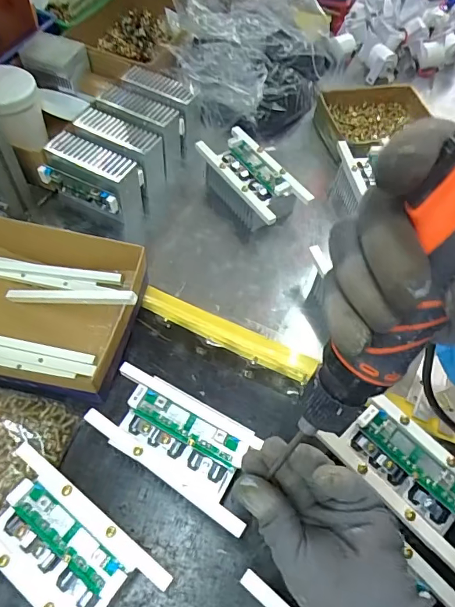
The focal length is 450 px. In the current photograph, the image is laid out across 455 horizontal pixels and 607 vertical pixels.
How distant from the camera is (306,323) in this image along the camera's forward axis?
0.576 m

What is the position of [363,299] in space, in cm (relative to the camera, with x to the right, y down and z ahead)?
(5.9, -0.2, 19.1)

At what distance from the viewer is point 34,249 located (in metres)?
0.546

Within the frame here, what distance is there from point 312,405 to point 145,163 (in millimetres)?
475

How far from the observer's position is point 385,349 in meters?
0.207

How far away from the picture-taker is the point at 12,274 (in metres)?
0.542

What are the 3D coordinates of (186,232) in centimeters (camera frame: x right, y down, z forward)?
(-5.9, -10.3, 64.5)

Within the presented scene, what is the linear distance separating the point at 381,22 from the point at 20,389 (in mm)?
942

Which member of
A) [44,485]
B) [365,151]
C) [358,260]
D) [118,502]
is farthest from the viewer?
[365,151]

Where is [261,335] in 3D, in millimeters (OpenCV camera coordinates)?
(43, 40, 558)

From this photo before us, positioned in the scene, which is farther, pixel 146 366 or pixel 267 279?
pixel 267 279

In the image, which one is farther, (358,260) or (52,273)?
(52,273)

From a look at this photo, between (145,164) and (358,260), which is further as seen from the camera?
(145,164)

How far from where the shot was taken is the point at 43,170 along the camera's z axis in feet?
1.949

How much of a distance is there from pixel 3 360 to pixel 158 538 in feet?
0.835

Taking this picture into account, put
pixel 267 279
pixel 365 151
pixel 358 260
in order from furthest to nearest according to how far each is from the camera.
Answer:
pixel 365 151 → pixel 267 279 → pixel 358 260

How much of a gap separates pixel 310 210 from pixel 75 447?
0.453 m

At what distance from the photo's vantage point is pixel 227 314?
0.568m

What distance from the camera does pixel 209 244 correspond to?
630mm

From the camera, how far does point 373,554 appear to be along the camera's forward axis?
0.901ft

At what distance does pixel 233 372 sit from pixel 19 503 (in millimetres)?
249

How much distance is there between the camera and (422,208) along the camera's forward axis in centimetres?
17.7

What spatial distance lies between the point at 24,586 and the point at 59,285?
0.313 m
